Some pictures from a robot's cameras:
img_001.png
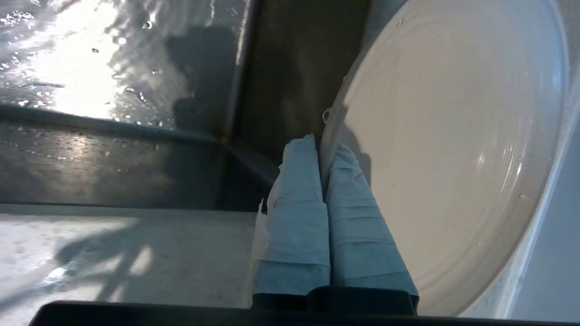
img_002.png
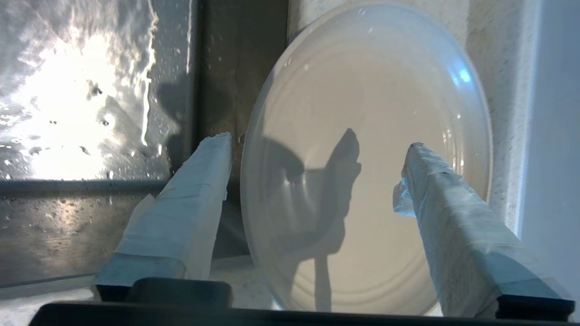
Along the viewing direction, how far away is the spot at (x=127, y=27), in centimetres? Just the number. 30.5
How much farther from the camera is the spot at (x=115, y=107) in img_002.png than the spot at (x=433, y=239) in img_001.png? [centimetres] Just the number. 12.8
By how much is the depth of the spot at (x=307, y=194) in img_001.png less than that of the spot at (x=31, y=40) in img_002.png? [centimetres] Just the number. 17.8
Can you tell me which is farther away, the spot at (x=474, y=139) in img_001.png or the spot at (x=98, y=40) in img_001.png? spot at (x=98, y=40) in img_001.png
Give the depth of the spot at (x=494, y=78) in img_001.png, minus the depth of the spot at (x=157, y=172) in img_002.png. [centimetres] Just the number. -16.4
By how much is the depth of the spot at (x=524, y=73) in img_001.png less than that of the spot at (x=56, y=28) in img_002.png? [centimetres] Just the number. 11.3
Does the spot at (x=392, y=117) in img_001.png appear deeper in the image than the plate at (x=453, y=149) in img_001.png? no
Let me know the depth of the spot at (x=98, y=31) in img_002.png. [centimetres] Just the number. 29.3
